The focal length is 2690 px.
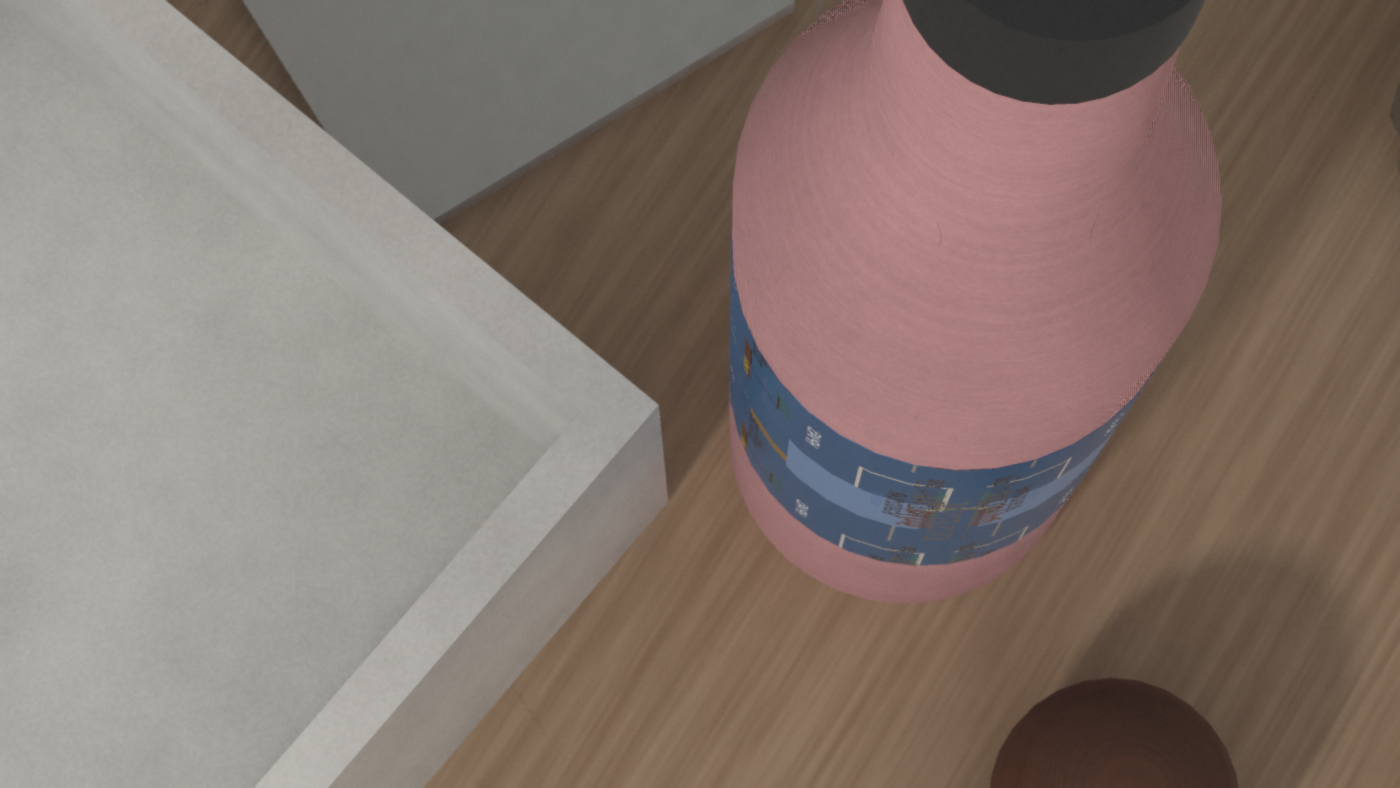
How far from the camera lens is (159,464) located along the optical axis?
0.461m

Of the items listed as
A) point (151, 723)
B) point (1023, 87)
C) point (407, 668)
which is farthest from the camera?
point (151, 723)

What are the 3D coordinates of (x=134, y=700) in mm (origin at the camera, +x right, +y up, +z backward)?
(-95, -52, -452)

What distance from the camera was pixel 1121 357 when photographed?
0.318 meters

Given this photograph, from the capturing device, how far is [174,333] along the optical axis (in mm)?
466

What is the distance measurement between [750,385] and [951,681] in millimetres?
100

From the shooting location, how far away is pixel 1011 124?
0.261 m

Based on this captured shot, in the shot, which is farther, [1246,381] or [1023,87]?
[1246,381]

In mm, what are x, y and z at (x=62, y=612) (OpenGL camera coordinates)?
(-108, -37, -456)

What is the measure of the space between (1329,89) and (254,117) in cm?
19.5

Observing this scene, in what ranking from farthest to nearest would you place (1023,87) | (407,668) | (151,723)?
(151,723) → (407,668) → (1023,87)

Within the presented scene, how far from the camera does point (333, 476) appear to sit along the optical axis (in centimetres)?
46.1

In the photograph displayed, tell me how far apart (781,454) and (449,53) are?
0.412 feet

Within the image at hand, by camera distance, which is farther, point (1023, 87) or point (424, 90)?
point (424, 90)

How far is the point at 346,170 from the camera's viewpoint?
1.304ft

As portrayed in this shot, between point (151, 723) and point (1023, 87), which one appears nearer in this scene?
point (1023, 87)

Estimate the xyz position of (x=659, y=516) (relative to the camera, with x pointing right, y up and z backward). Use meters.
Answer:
(-0.007, -0.021, -0.462)

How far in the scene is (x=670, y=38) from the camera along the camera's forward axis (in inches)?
18.76

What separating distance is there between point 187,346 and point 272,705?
2.54 inches

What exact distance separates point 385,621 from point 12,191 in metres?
0.102

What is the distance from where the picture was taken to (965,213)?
28.7 centimetres

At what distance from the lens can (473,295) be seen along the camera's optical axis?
39.3 cm

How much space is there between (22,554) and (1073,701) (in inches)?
7.04
